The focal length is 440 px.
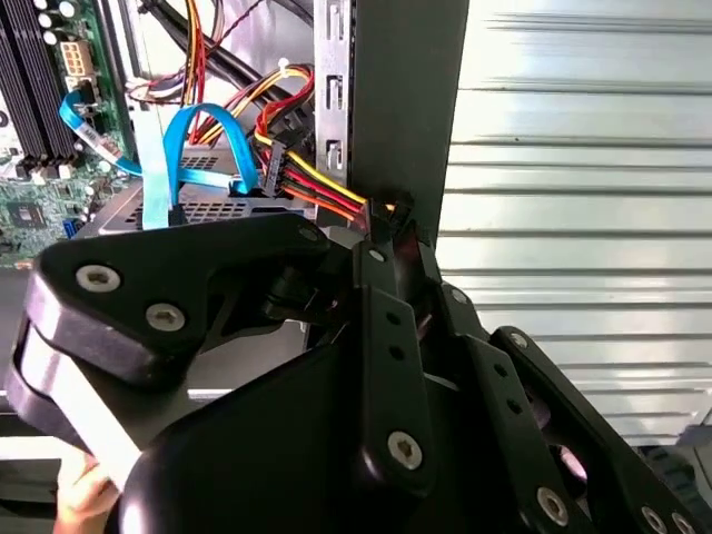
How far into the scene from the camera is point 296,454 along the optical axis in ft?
0.213

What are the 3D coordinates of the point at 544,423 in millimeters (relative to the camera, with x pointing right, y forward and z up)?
(45, 104, -38)

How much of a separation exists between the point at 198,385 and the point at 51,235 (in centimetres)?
21.1

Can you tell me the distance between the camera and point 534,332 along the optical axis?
441 mm

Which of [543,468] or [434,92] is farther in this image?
[434,92]

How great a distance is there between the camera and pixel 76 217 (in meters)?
0.334

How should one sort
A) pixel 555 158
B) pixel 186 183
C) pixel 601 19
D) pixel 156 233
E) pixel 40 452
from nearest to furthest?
pixel 156 233 < pixel 186 183 < pixel 601 19 < pixel 555 158 < pixel 40 452

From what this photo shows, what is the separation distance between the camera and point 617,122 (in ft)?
1.088

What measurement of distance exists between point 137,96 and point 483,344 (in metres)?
0.293

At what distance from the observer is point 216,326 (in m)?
0.096

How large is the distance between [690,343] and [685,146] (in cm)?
22.7

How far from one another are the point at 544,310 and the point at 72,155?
419 mm

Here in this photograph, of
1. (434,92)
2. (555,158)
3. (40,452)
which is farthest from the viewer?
(40,452)

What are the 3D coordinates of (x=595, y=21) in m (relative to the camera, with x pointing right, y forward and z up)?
(0.163, 0.294, 0.164)

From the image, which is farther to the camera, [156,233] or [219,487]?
[156,233]

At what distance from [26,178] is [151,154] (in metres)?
0.245

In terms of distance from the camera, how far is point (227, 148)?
307 millimetres

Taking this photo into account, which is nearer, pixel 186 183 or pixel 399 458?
pixel 399 458

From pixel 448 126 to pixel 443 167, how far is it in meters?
0.015

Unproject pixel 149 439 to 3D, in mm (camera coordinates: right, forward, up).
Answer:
(-30, 63, -25)

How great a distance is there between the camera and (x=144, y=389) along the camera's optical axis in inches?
2.71

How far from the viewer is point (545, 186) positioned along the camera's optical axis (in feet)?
1.175

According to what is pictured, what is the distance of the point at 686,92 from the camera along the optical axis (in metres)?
0.322
